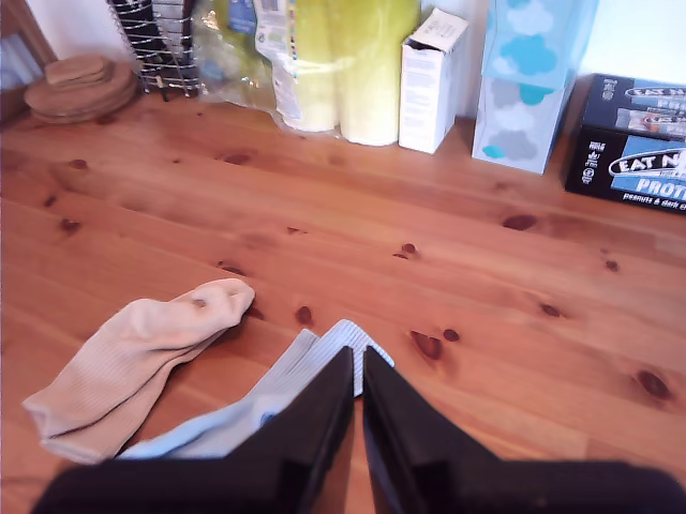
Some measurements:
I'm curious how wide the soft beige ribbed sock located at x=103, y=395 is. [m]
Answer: Around 0.082 metres across.
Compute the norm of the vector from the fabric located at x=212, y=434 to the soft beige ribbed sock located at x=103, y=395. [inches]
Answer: About 5.1 inches, straight-line.
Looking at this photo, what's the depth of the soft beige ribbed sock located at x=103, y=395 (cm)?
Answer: 43.4 centimetres or so.
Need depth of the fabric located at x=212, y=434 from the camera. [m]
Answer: It's roughly 0.375 metres from the lens.
